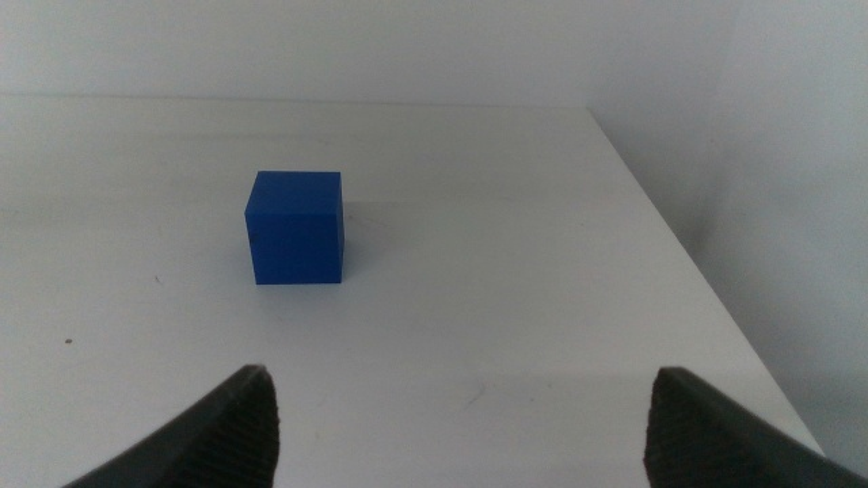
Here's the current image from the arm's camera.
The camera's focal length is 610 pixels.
* **the blue cube at <293, 214> ahead of fingertips along the gripper's axis:** 23.5 centimetres
* **the blue cube at <293, 214> horizontal side vs hand:** left
